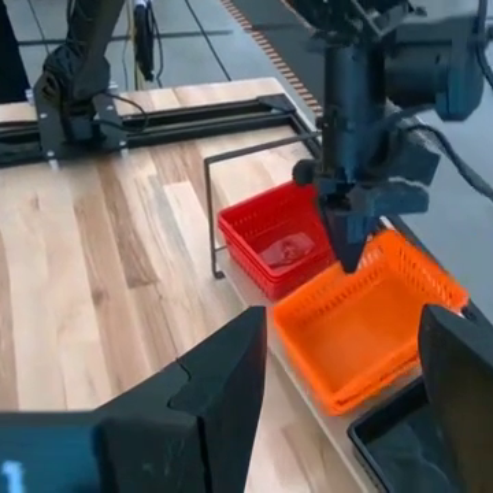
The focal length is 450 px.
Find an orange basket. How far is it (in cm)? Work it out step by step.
Location: (348, 317)
Edges: (299, 367), (442, 268)
Size in the image = sqrt((442 - 299)**2 + (367 - 268)**2) = 174 px
Physical size ~ 17.6 cm
Distance from the camera = focal length * physical size / size in the image = 450 * 17.6 / 174 = 45.5 cm
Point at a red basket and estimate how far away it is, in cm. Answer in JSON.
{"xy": [273, 230], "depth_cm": 58.1}
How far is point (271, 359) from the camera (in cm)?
53.2
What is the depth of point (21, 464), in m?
0.037
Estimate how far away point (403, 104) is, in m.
0.368
